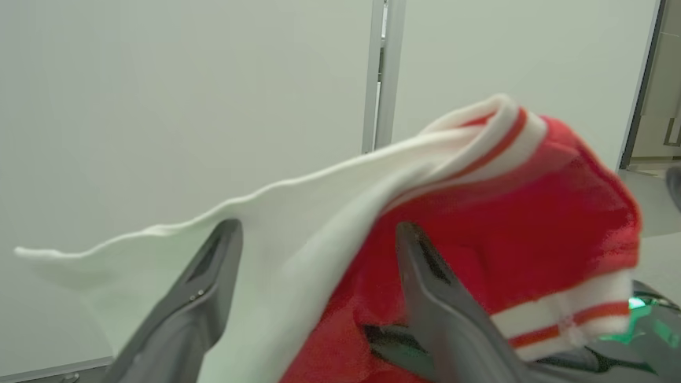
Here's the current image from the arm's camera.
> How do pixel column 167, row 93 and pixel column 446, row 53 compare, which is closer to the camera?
Pixel column 167, row 93.
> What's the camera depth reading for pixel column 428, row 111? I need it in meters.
0.986m.
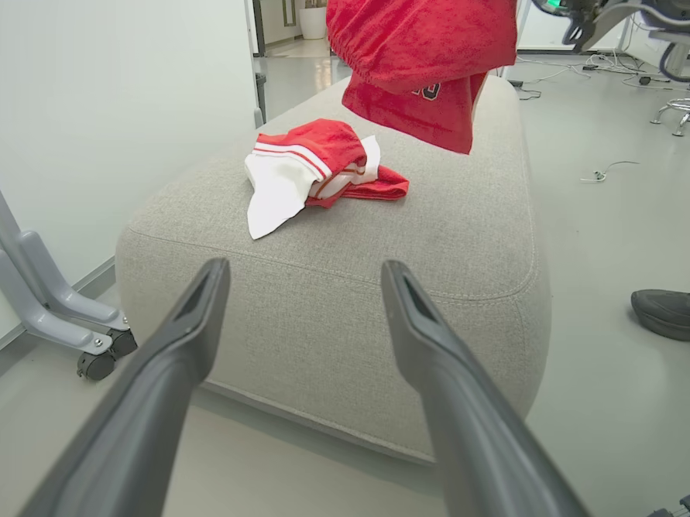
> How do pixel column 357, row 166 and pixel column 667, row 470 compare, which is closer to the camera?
Pixel column 357, row 166.
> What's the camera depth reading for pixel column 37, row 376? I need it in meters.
0.642m.
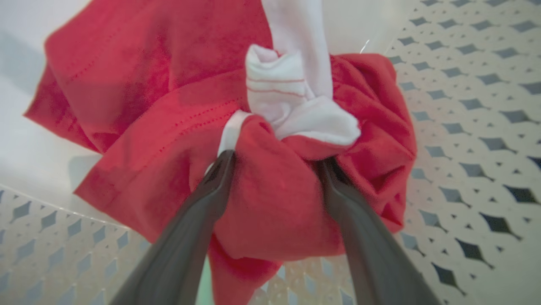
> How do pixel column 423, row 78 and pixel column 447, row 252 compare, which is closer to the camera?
Pixel column 447, row 252.
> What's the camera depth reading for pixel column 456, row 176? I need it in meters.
0.097m.
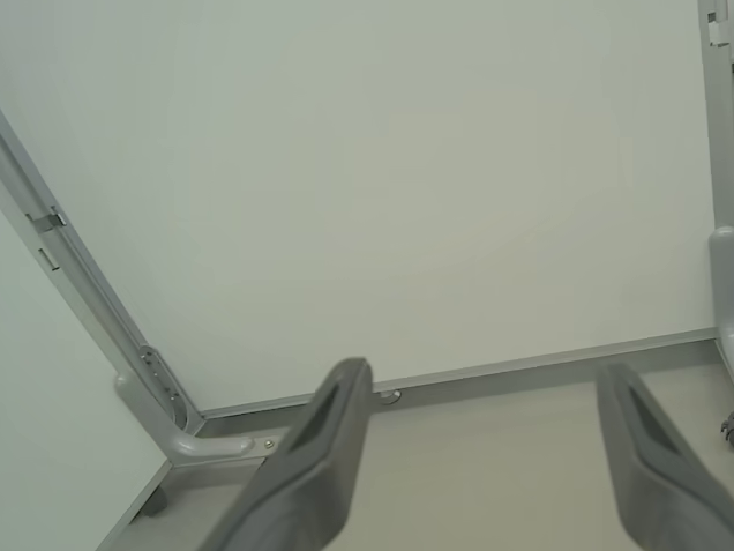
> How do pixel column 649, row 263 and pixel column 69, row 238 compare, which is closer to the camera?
Pixel column 649, row 263.
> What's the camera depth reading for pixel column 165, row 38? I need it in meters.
0.808m.
